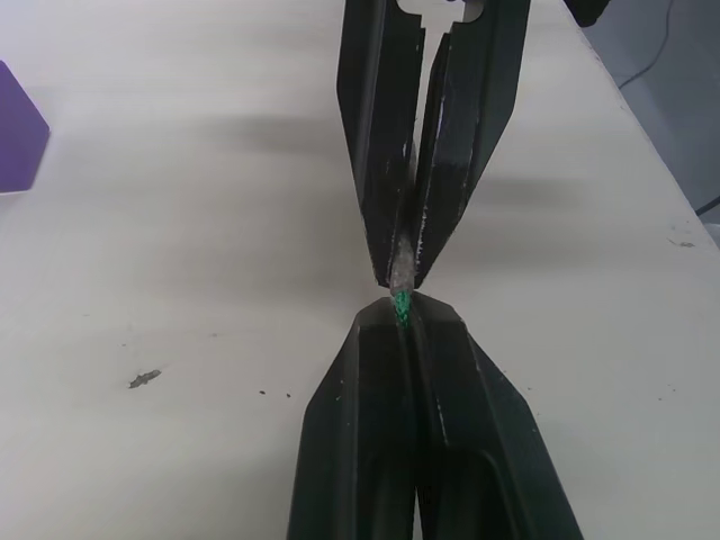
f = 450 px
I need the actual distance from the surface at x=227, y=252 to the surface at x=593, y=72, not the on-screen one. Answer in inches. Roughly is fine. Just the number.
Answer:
7
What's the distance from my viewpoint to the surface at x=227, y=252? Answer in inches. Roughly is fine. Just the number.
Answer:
5
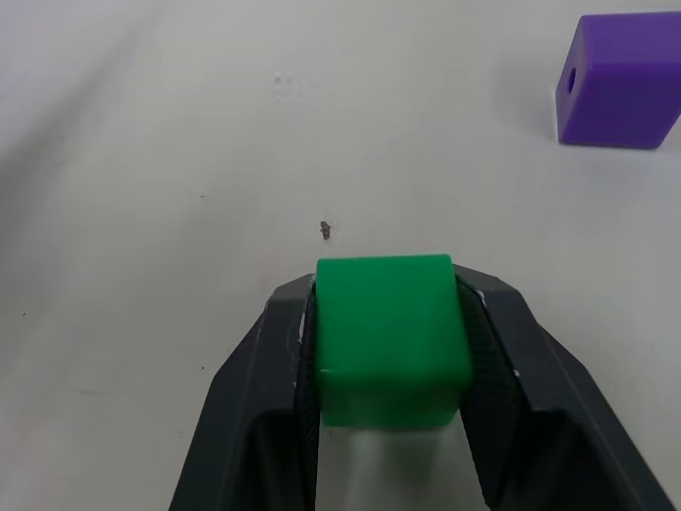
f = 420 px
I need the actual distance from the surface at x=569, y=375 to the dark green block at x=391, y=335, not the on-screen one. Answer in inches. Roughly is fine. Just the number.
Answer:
1
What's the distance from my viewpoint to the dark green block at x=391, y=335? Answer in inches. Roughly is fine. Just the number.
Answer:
3
